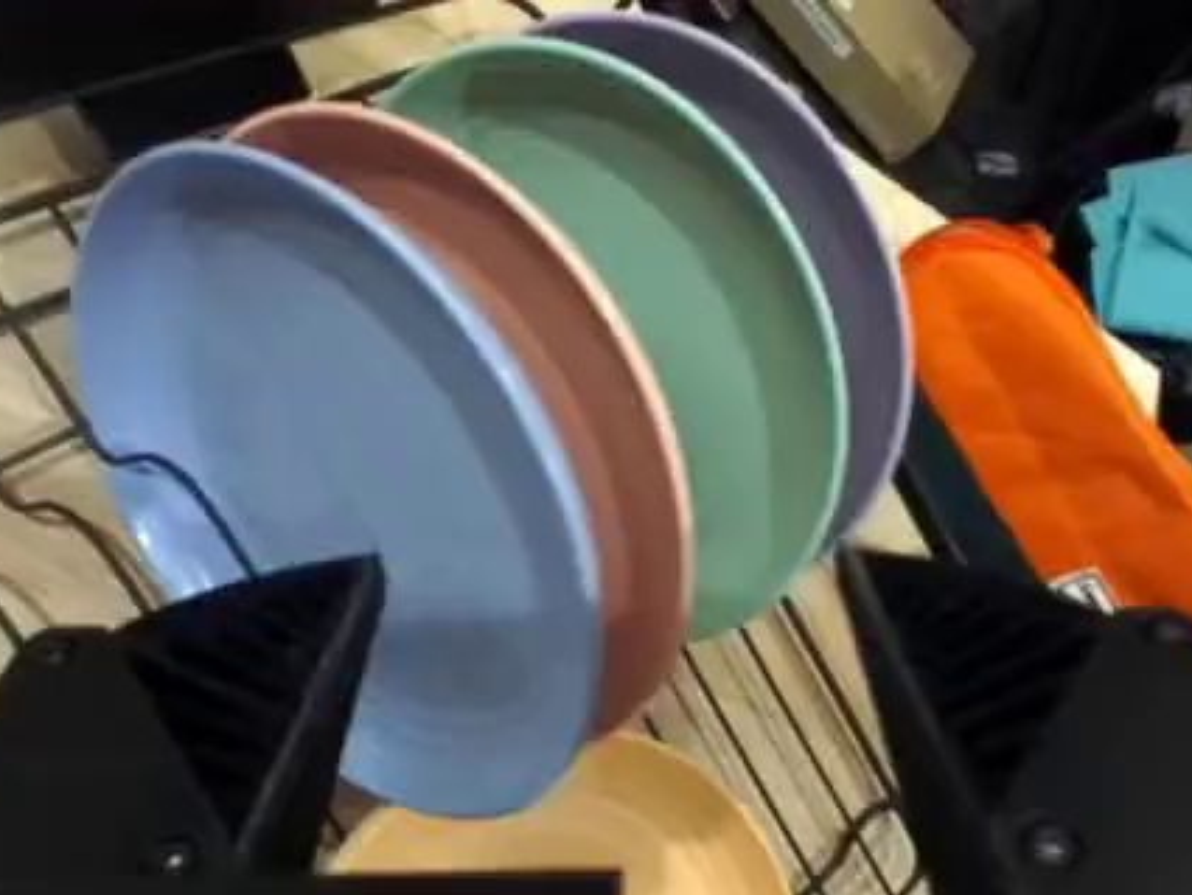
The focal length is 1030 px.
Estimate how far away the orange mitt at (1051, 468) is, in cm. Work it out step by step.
Physical size ≈ 7.5 cm
Opposite edges: (993, 506), (1146, 407)
Apparent size = √((1146 − 993)² + (506 − 407)²) = 182 px
Depth = focal length × physical size / apparent size = 1030 × 7.5 / 182 = 42.4 cm
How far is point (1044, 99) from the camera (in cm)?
204.9
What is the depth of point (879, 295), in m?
0.248
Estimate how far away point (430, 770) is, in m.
0.250
